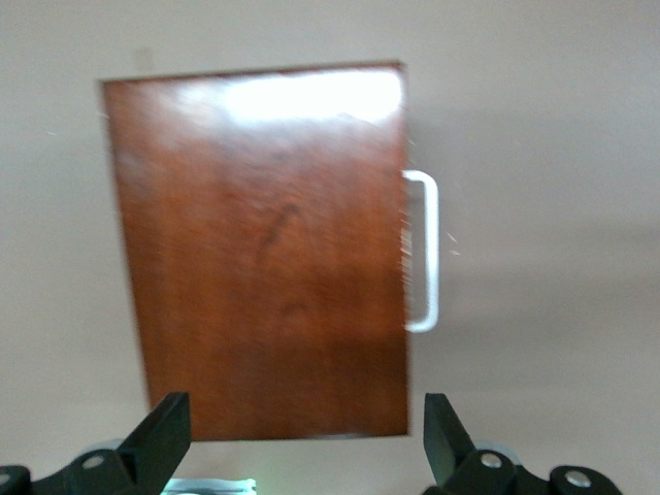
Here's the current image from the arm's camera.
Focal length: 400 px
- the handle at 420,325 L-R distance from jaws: 13.7 cm right
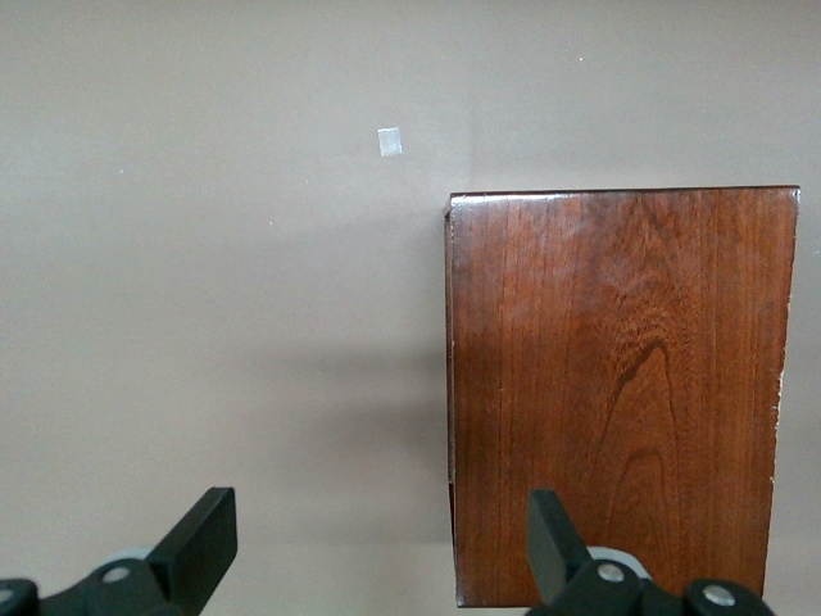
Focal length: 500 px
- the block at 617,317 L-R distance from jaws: 16.4 cm right
